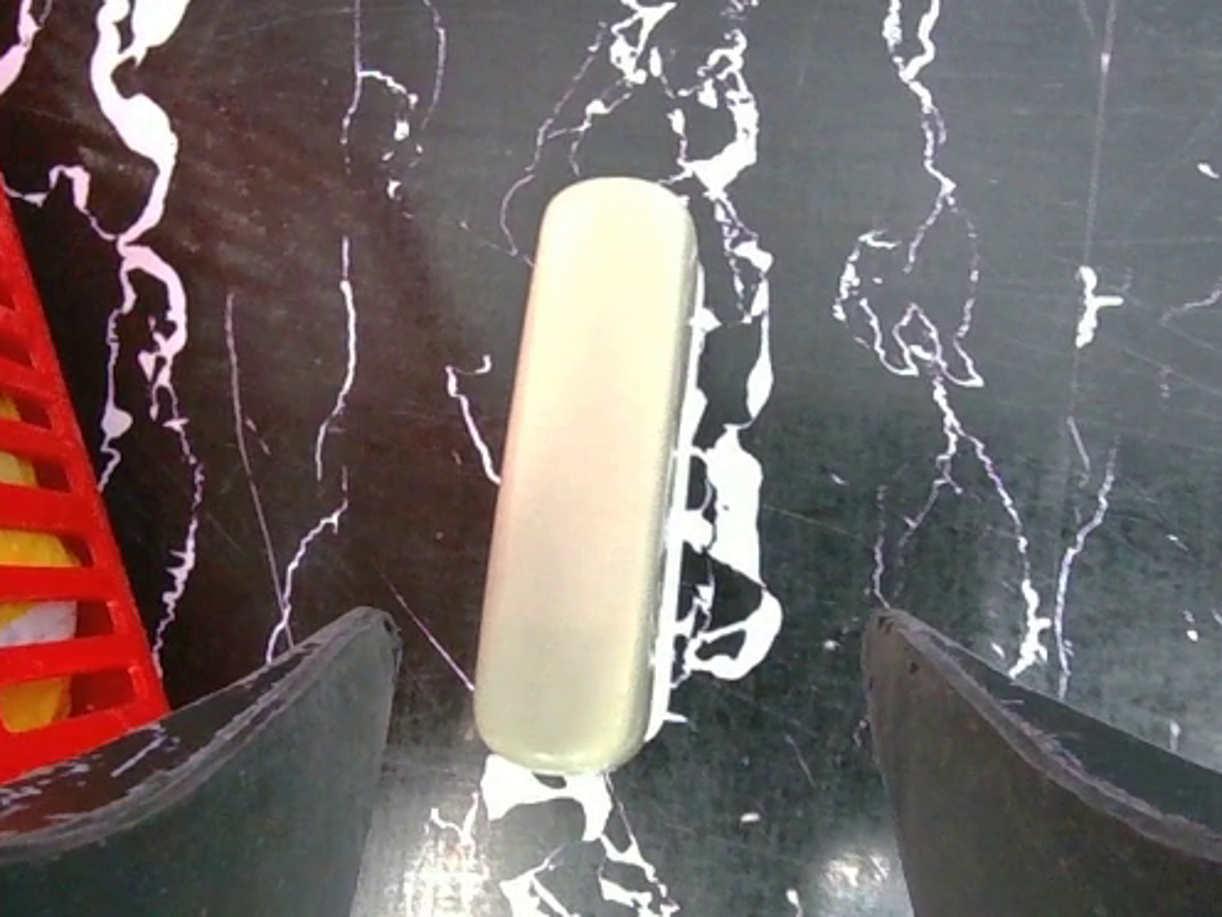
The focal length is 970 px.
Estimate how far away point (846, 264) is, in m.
0.20
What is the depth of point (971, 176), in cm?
20.0
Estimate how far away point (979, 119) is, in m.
0.20
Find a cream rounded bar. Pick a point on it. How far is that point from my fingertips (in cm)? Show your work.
Where the fingertips would meet: at (631, 639), depth ~ 14.9 cm
Cream rounded bar: at (580, 582), depth ~ 15.7 cm
Ahead = object depth - fingertip depth = 15.7 - 14.9 = 0.8 cm
Right of the fingertips ~ -0.8 cm
Down from the fingertips ~ -0.8 cm
Straight-line distance = sqrt(ahead**2 + right**2 + down**2) = sqrt(0.8**2 + (-0.8)**2 + (-0.8)**2) = 1.4 cm
